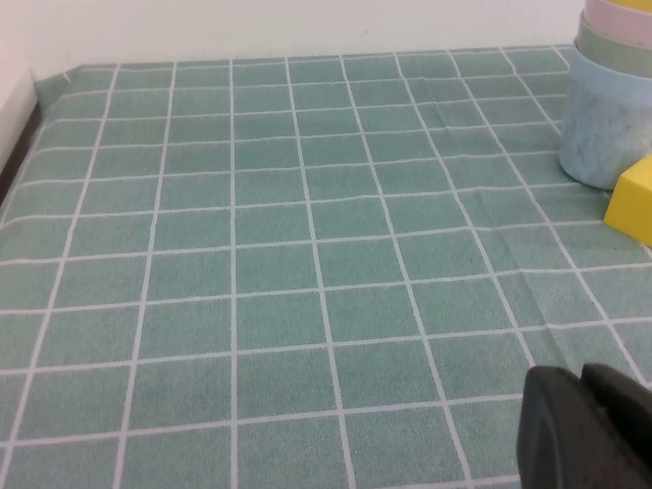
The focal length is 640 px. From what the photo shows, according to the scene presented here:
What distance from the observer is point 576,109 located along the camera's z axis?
399 millimetres

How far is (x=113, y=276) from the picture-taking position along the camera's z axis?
1.187 feet

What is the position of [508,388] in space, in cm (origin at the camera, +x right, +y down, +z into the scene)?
(8.6, 6.8, 30.4)

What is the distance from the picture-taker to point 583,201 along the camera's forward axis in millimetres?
416

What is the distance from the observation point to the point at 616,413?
0.318 ft

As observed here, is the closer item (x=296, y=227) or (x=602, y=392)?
(x=602, y=392)

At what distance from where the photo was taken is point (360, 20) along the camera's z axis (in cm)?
57.7

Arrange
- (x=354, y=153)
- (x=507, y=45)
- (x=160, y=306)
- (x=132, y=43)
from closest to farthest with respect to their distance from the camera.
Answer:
(x=160, y=306) → (x=354, y=153) → (x=132, y=43) → (x=507, y=45)

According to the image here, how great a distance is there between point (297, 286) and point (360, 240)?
0.055 meters

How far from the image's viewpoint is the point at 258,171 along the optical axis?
0.444 m

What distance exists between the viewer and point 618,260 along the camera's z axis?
0.372 m

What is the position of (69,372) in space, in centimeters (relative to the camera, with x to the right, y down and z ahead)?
(-12.3, 6.1, 31.0)

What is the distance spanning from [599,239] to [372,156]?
0.525ft

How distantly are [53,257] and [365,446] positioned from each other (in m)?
0.214

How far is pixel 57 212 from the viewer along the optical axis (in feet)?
1.333

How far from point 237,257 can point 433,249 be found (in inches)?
4.56

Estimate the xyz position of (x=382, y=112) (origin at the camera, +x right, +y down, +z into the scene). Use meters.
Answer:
(0.044, -0.104, 0.509)

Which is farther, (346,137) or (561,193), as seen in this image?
(346,137)

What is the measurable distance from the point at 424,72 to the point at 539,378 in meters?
0.490

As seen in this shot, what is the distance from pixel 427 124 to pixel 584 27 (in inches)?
5.57

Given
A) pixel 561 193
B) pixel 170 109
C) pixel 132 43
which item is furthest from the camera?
pixel 132 43

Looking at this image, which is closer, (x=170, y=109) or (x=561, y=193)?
(x=561, y=193)

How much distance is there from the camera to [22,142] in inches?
20.40
